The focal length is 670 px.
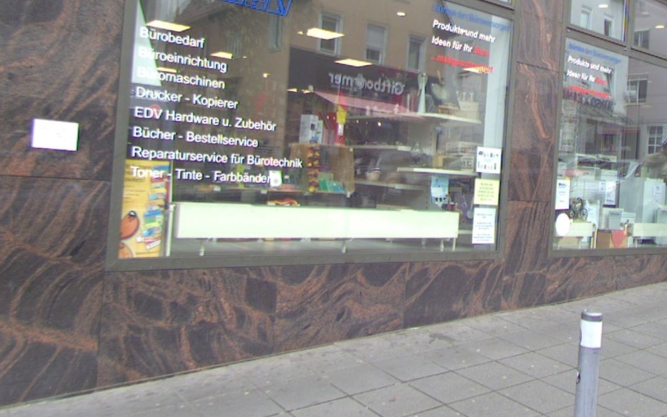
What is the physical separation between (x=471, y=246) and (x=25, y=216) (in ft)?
12.1

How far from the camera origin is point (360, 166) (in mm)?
7272

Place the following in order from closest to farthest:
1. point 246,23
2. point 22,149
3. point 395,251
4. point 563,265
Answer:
point 22,149 → point 395,251 → point 563,265 → point 246,23

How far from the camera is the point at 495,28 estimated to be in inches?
237

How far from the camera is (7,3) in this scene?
372cm

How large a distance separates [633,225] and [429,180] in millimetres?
2581

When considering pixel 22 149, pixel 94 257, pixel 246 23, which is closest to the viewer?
pixel 22 149

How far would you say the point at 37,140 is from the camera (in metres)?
3.90

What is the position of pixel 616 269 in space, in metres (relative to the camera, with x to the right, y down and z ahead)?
(2.99, 0.62, 6.77)

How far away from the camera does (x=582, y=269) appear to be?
6426 millimetres

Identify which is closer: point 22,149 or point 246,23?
point 22,149

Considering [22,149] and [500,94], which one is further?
[500,94]

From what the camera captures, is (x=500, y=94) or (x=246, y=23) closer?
(x=500, y=94)

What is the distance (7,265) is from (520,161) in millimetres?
4026

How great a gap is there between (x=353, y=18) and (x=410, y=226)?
17.3 feet

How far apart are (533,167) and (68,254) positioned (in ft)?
12.8

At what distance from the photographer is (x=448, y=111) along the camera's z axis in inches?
243

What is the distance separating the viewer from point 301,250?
5.12 metres

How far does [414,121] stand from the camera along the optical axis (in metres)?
6.74

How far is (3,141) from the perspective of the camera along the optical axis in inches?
150

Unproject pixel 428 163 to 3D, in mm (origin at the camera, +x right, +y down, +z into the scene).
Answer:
(903, -409, 6233)

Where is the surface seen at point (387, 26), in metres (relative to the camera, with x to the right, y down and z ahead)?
(0.85, -2.70, 10.20)

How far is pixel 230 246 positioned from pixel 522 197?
2.67 meters
